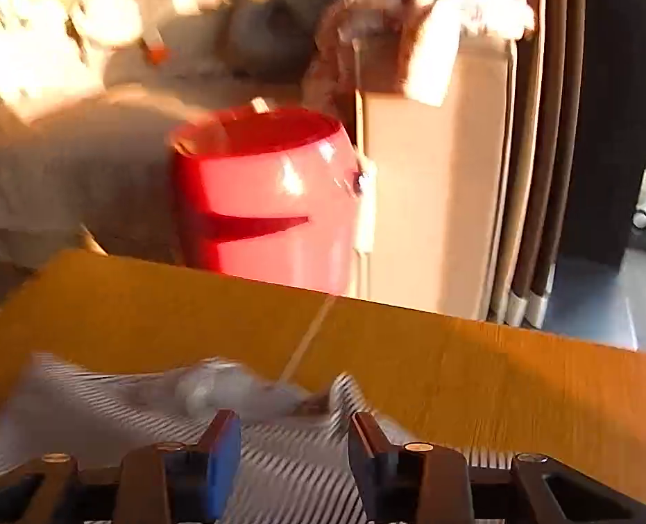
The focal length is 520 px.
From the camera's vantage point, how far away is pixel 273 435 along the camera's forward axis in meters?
0.227

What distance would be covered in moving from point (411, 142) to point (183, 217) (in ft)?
1.206

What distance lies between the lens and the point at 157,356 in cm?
33.3

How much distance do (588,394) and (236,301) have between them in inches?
10.12

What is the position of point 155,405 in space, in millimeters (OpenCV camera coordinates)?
(-89, 75, 257)

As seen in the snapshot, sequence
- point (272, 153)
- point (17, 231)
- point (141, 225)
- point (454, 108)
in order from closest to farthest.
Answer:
1. point (272, 153)
2. point (454, 108)
3. point (141, 225)
4. point (17, 231)

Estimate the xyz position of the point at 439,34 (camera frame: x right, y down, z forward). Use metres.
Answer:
(0.164, -0.319, 0.660)

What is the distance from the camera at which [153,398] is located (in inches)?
10.26

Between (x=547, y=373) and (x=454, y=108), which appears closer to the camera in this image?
(x=547, y=373)

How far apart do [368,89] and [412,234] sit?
0.830 feet

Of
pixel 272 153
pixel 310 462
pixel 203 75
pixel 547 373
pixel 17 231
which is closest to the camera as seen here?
pixel 310 462

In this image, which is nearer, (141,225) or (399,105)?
(399,105)

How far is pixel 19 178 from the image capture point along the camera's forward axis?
112.1cm

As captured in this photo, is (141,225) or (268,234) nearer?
(268,234)

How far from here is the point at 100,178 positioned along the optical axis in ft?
3.382

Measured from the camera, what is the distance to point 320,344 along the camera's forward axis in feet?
1.112

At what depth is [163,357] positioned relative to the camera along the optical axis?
1.092ft

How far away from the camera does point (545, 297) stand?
1.092m

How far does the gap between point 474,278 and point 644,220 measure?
3.244ft

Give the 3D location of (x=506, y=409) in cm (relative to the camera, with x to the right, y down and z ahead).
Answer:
(11.0, 8.5, 28.3)

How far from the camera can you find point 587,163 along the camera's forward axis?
3.739ft

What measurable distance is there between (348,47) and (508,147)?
296mm

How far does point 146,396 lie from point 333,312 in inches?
6.00
